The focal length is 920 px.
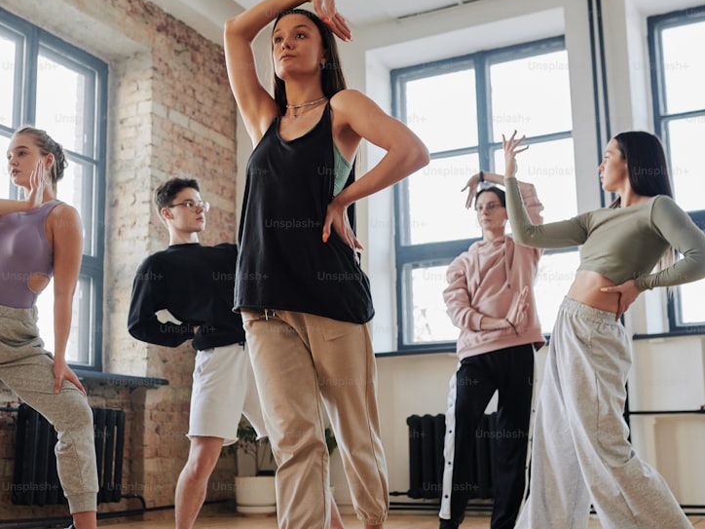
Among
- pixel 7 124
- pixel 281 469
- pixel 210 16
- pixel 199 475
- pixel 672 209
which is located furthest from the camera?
pixel 210 16

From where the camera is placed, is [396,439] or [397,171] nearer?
[397,171]

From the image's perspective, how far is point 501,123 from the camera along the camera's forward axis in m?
6.53

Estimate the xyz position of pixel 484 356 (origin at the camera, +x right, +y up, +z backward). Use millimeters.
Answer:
(518, -361, -3656)

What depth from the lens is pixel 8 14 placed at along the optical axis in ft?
17.1

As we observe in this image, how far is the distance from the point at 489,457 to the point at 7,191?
316 centimetres

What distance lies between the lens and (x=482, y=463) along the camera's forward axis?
535 centimetres

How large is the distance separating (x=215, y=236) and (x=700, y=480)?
3.40 meters

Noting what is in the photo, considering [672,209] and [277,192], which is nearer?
[277,192]

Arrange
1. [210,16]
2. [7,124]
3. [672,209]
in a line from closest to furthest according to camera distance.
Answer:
[672,209] → [7,124] → [210,16]

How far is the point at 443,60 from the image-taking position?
22.3 ft

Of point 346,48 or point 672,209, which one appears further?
point 346,48

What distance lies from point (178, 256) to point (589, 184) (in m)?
3.14

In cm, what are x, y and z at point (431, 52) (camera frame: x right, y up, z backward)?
(56, 152, -670)

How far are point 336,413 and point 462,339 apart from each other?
5.92 feet

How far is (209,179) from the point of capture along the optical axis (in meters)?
6.43

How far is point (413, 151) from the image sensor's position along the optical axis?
79.2 inches

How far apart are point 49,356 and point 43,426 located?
6.71 ft

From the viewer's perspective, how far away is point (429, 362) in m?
5.90

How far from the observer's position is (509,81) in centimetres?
659

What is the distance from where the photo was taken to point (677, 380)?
17.2 feet

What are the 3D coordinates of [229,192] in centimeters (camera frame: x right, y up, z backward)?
(-89, 52, -665)

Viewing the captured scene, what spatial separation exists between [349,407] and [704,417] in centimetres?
377
